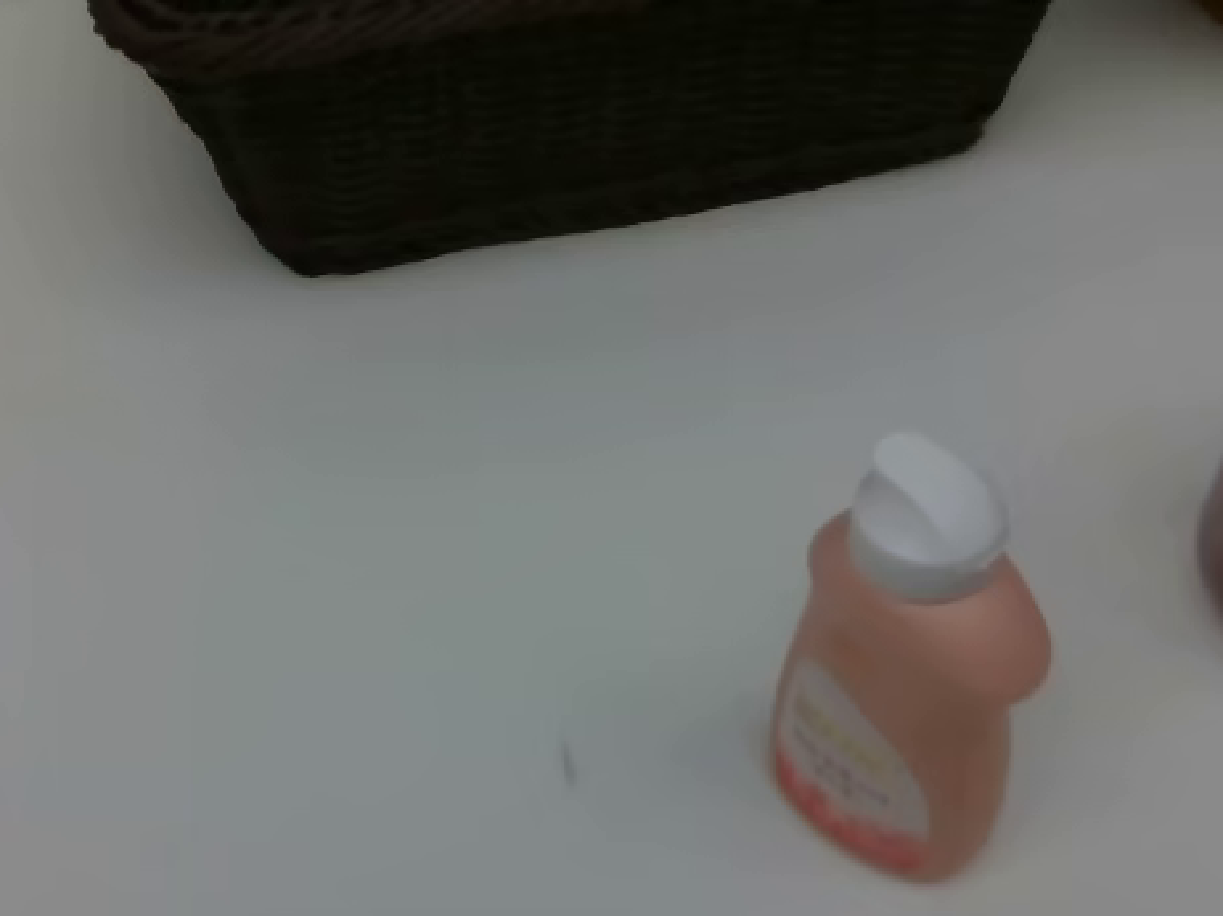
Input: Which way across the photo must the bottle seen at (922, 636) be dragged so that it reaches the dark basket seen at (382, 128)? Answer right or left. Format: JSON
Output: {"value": "left"}
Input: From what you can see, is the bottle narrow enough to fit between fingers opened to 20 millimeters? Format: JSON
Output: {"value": false}
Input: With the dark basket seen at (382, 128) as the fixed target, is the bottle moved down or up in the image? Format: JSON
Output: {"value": "up"}
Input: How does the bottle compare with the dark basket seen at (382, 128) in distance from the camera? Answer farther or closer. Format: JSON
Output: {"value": "closer"}
